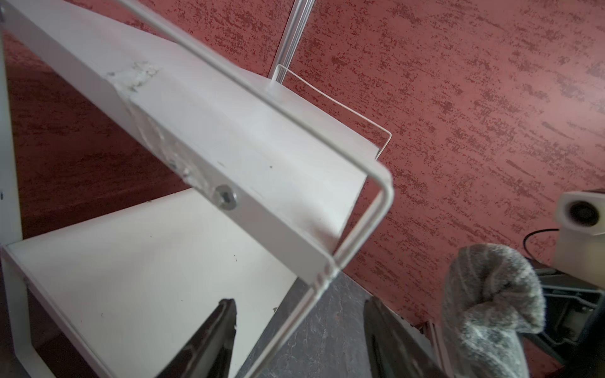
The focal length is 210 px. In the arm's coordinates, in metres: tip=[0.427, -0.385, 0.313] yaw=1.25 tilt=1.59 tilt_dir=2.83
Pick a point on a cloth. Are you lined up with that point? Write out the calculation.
Cloth: at (494, 305)
Spot straight below the gripper: (300, 307)
Gap right in the picture ≈ 0.156 m
Gap up in the picture ≈ 0.043 m
Picture right, in the arm's axes = (cos(yaw), sin(yaw)) = (cos(1.25), sin(1.25)) = (0.315, 0.949)
Picture up, in the arm's axes = (-sin(yaw), cos(yaw)) = (-0.949, 0.315)
Move = gap right × picture right + gap up × picture up = 0.156 × (0.315, 0.949) + 0.043 × (-0.949, 0.315) = (0.008, 0.162) m
Target = tip + move = (0.427, -0.385) + (0.008, 0.162) = (0.435, -0.223) m
Length of the move = √(0.008² + 0.162²) = 0.162 m
Lined up (within 0.02 m)? 0.162 ≥ 0.02, so no
